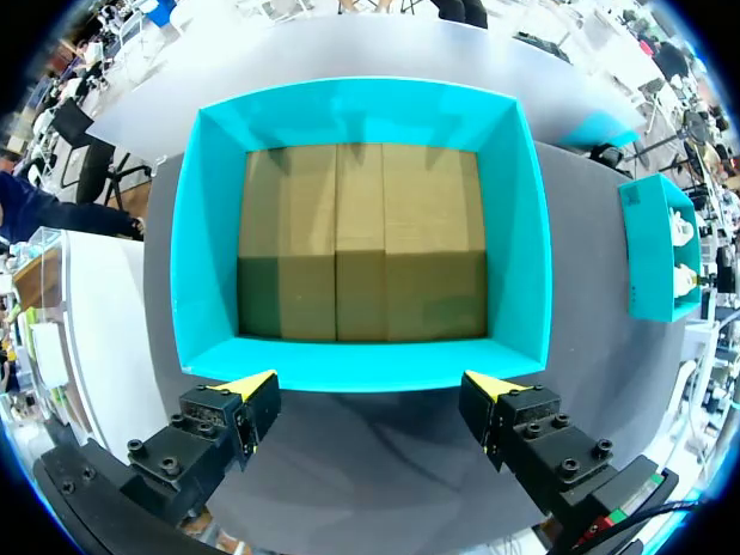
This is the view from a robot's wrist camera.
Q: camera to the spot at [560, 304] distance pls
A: 33.8 centimeters.
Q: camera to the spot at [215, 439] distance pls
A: 5.0 centimeters.
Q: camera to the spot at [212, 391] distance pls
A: 6.9 centimeters.
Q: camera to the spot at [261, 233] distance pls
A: 33.1 centimeters.
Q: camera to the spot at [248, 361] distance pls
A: 23.4 centimeters.
